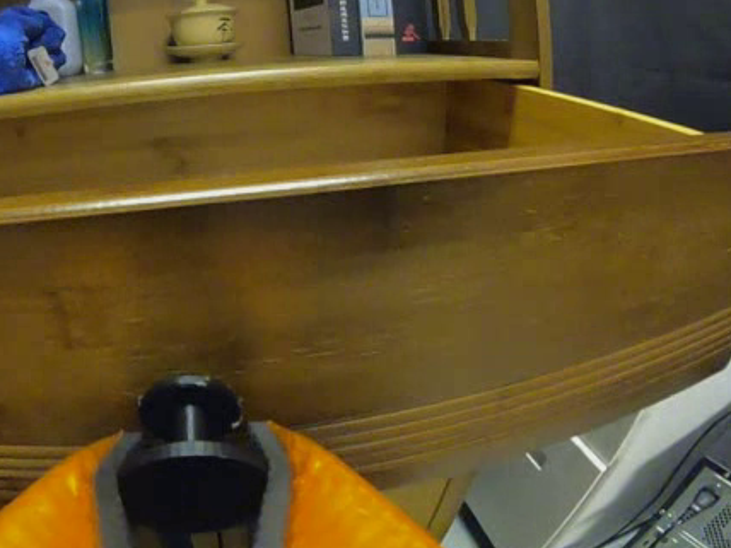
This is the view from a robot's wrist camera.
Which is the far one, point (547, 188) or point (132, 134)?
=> point (132, 134)
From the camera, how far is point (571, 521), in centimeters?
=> 59.7 centimeters
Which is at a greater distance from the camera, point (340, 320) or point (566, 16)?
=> point (566, 16)
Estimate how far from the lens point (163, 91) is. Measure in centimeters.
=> 30.1 centimeters
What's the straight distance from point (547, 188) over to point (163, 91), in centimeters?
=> 24.6 centimeters
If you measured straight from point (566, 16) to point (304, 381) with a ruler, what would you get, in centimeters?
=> 132.1 centimeters
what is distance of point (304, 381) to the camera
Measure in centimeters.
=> 15.9 centimeters
